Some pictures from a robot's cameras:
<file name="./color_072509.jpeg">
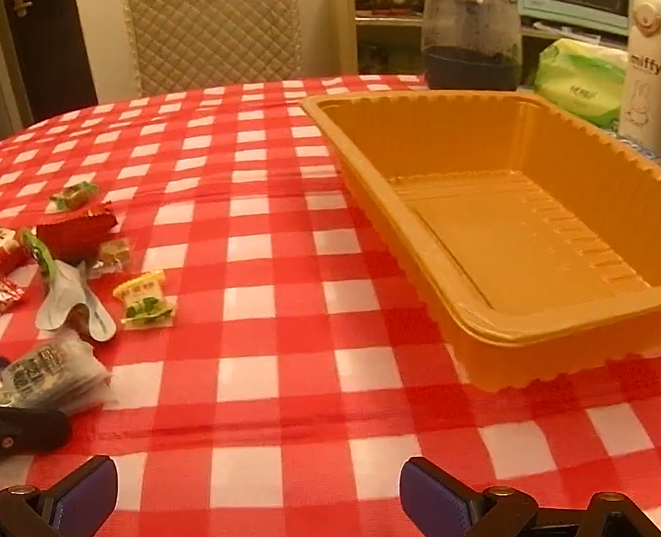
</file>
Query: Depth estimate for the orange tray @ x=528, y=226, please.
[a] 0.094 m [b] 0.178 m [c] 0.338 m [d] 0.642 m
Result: c
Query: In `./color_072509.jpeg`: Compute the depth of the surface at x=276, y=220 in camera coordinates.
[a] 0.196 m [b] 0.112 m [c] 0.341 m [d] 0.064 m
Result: c
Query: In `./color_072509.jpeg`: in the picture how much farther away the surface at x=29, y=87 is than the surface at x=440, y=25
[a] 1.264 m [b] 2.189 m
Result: b
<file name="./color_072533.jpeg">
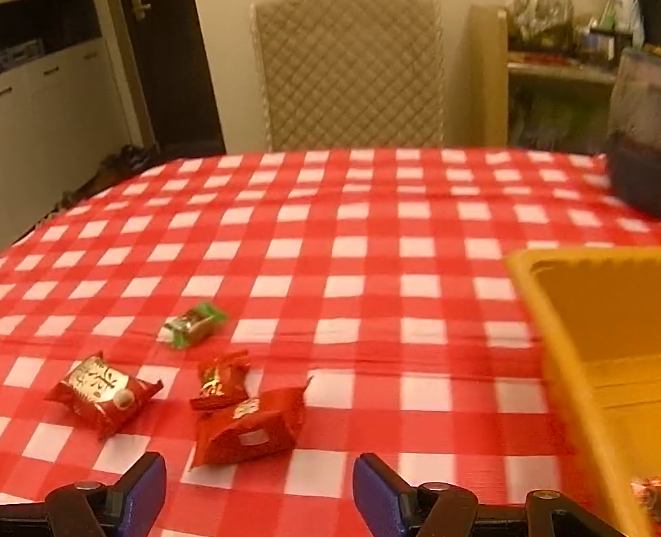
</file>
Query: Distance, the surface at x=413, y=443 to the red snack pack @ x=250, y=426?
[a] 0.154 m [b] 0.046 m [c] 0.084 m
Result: c
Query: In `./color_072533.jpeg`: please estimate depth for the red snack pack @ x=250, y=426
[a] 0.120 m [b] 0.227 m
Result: b
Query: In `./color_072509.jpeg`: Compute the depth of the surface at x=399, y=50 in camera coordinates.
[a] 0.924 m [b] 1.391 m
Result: b
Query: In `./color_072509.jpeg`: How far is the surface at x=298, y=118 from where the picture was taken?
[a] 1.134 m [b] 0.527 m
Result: b
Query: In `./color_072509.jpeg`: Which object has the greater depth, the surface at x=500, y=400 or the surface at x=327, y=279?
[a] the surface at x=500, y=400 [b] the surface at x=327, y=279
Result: b
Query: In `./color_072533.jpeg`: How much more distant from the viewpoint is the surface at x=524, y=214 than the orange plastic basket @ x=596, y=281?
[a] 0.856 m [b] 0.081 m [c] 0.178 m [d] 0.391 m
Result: c
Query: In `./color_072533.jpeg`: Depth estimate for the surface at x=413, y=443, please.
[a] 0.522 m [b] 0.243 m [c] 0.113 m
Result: b
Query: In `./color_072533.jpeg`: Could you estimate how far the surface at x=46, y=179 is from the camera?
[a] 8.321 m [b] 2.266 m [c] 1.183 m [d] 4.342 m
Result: b
